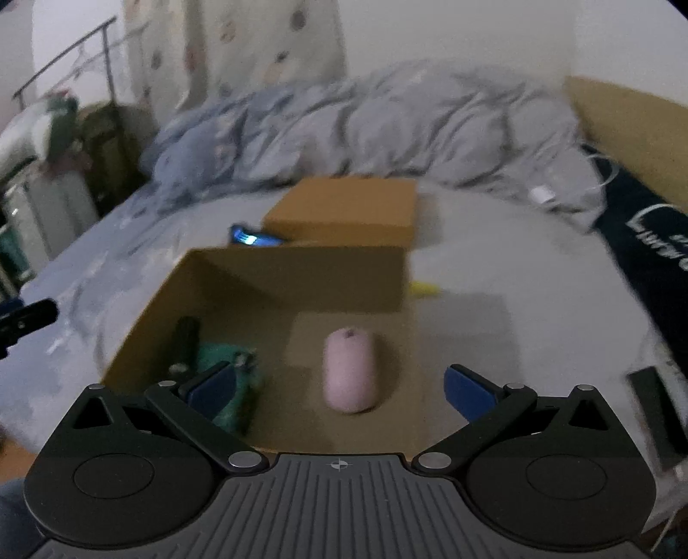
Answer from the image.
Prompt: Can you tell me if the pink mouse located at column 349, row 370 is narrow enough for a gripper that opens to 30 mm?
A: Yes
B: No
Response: B

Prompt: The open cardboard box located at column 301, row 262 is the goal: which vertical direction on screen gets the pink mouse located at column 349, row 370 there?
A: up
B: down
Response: A

